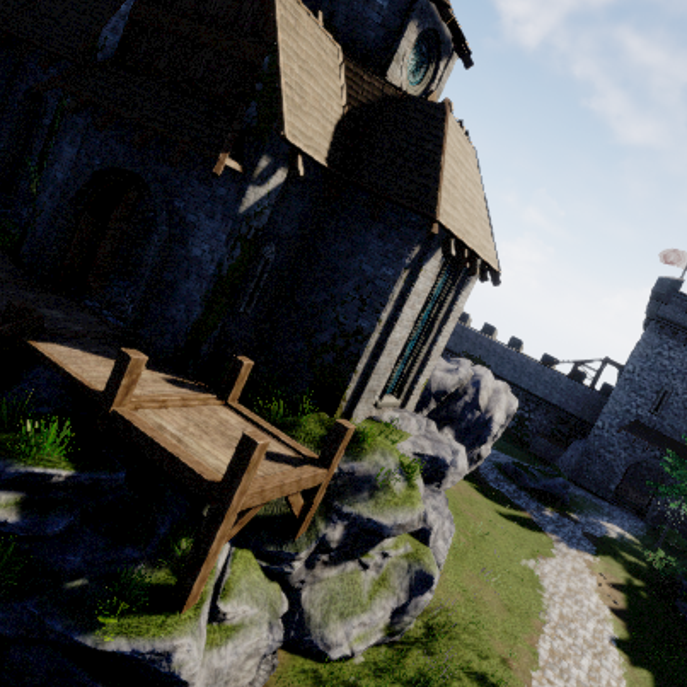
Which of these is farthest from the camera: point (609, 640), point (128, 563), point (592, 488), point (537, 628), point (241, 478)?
point (592, 488)

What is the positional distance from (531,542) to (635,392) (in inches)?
830

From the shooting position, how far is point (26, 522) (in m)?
9.02

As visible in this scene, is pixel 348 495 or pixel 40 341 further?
pixel 348 495

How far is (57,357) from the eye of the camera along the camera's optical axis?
37.4ft

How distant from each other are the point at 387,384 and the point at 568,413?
109 feet

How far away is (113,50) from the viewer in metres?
14.8

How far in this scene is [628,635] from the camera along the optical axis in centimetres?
1923

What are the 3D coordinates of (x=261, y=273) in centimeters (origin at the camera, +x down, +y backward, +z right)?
(-175, -1446, -197)

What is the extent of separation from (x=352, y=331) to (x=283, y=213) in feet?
11.2

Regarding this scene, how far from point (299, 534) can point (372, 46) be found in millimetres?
13326

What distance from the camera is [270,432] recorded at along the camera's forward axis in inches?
487

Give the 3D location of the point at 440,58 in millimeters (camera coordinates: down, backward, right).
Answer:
(-9292, -17920, 3294)

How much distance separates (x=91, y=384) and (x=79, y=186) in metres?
6.46

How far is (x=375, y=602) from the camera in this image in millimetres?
13084

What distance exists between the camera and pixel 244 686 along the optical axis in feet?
34.0

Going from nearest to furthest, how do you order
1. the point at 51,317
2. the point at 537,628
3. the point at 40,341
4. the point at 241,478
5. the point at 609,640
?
the point at 241,478, the point at 40,341, the point at 51,317, the point at 537,628, the point at 609,640

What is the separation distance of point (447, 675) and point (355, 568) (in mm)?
3125

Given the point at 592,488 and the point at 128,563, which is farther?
the point at 592,488

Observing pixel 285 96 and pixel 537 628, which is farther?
pixel 537 628

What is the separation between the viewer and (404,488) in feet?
44.7

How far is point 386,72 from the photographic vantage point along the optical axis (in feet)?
52.5

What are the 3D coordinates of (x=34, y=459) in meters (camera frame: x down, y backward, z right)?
(1.86, -9.34, -4.77)
